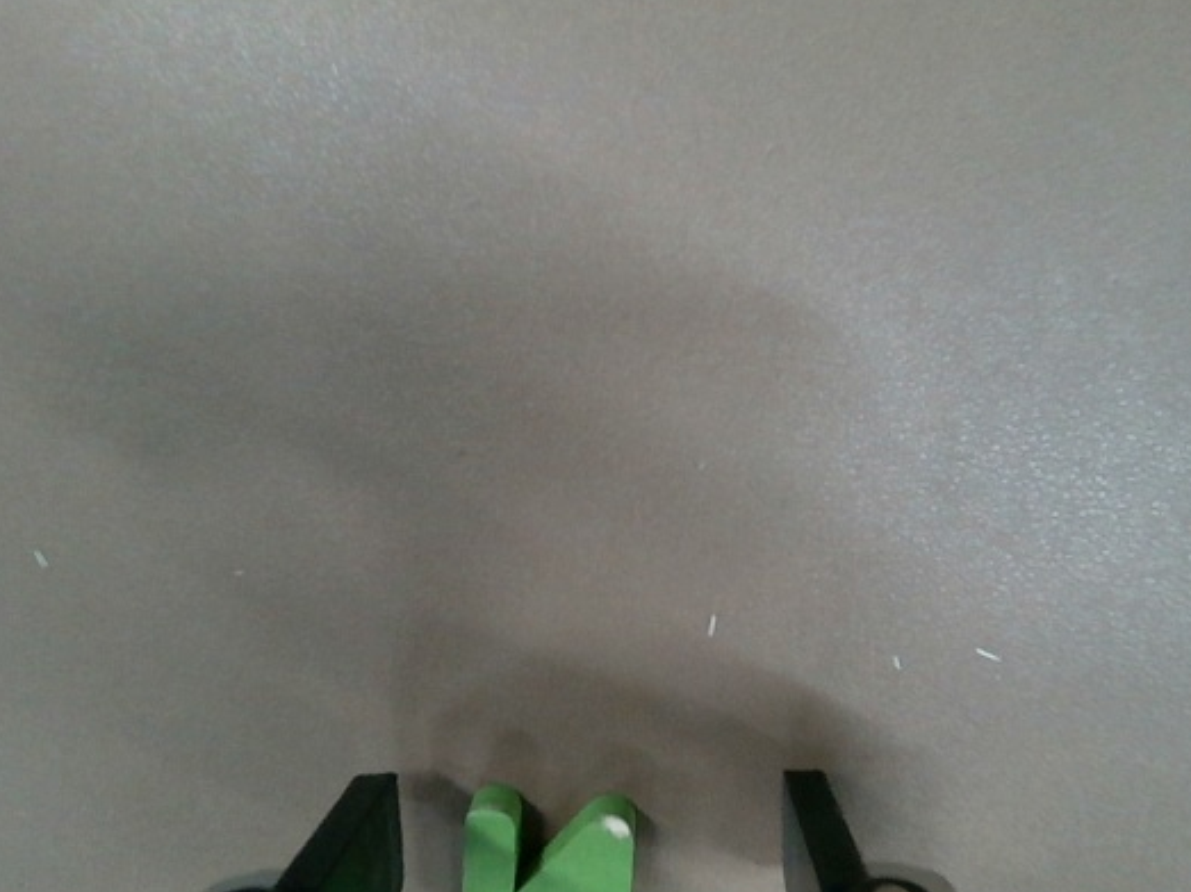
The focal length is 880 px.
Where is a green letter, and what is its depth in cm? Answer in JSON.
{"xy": [584, 870], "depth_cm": 14.9}
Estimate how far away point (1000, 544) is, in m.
0.147
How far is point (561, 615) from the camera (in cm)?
15.3
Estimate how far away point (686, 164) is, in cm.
14.3
